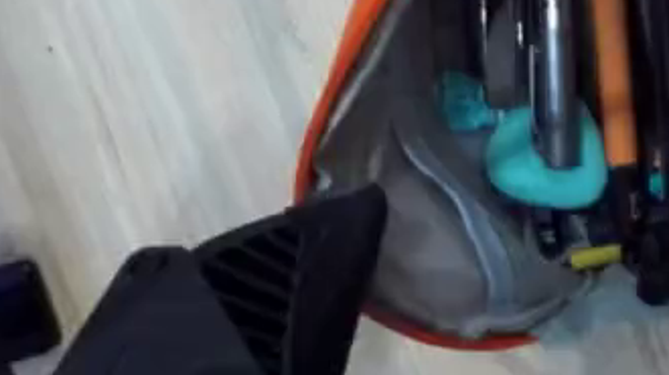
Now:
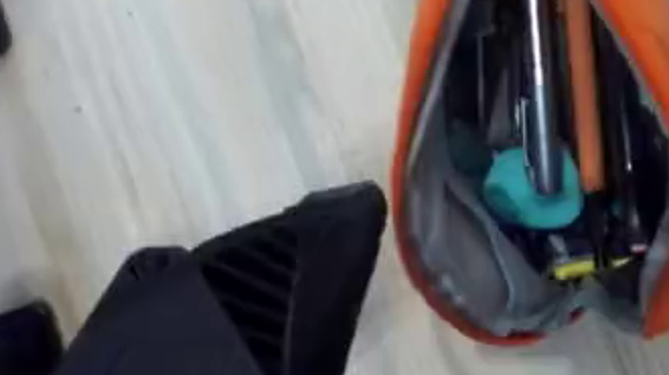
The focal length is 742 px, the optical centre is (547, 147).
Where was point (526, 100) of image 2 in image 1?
[534, 48]
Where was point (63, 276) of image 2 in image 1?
[47, 232]
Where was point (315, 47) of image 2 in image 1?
out of view
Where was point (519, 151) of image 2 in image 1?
[527, 112]
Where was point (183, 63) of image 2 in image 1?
out of view
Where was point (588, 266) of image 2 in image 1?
[614, 252]
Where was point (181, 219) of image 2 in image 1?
[161, 173]
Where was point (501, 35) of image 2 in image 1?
out of view
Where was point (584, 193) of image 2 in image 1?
[609, 167]
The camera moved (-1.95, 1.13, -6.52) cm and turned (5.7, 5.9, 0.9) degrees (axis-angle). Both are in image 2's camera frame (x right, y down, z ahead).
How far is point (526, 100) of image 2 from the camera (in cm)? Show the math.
In image 1: (534, 48)
Lens distortion: small
Corrected for the turn = (534, 48) rotated by (-5.7, -5.9, -0.9) degrees = (457, 123)
Disparity in x = 457 - 526 = -69 px
Pixels from centre = 457 - 547 = -90 px
Depth = (focal length * move right - pixels from centre * move ahead) / disparity = (742 * (-1.95) - (-90) * (-6.52)) / (-69) = (-1446.9 - 586.8) / (-69) = -2033.7 / (-69) = 29.5 cm
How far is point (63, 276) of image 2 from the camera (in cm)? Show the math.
In image 1: (47, 232)
Lens distortion: small
Corrected for the turn = (47, 232) rotated by (-5.7, -5.9, -0.9) degrees = (-81, 327)
Disparity in x = -81 - 63 = -144 px
Pixels from centre = -81 - 547 = -628 px
Depth = (focal length * move right - pixels from centre * move ahead) / disparity = (742 * (-1.95) - (-628) * (-6.52)) / (-144) = (-1446.9 - 4094.56) / (-144) = -5541.46 / (-144) = 38.5 cm
